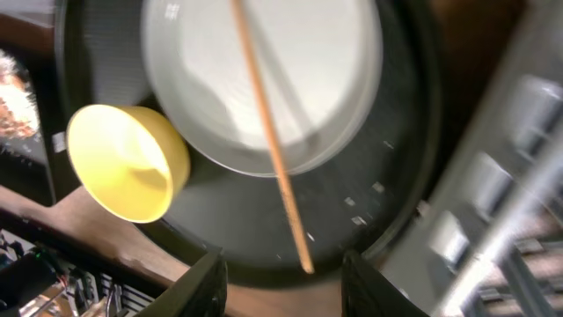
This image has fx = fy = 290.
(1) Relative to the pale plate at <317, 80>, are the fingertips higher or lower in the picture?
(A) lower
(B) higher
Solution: A
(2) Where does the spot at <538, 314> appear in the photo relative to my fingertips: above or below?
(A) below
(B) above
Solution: A
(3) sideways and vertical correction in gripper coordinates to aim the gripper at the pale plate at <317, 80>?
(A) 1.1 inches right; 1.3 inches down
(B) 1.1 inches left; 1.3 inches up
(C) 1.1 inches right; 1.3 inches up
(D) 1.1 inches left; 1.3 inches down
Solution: C
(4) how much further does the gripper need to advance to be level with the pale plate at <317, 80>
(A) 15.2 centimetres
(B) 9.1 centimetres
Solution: A
